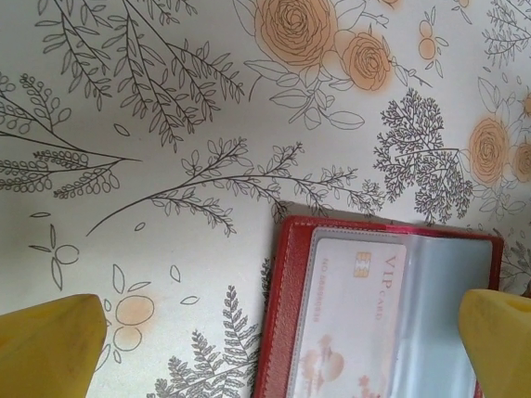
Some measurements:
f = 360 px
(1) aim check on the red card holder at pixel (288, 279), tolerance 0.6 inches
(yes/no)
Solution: No.
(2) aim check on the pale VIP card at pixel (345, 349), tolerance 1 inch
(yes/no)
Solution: No.
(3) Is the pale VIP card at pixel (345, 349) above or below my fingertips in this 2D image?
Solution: Below.
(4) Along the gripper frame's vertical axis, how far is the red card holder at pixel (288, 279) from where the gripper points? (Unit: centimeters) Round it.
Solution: Down 3 centimeters.
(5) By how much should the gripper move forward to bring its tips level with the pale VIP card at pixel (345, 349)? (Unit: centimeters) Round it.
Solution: Approx. 4 centimeters.
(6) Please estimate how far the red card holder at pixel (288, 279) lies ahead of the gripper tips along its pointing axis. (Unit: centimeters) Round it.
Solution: Approx. 5 centimeters.
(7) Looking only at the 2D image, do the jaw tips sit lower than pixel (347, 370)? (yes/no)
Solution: No.
